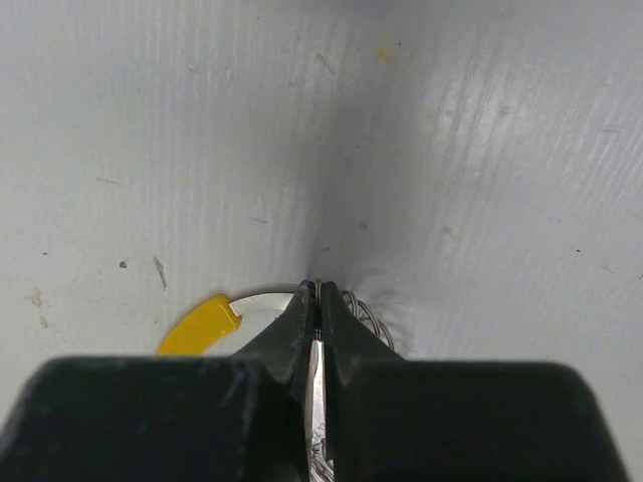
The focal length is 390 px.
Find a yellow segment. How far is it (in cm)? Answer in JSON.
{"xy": [211, 321], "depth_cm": 16.6}
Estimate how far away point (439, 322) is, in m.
0.154
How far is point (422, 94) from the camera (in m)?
0.118
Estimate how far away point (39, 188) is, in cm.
15.0
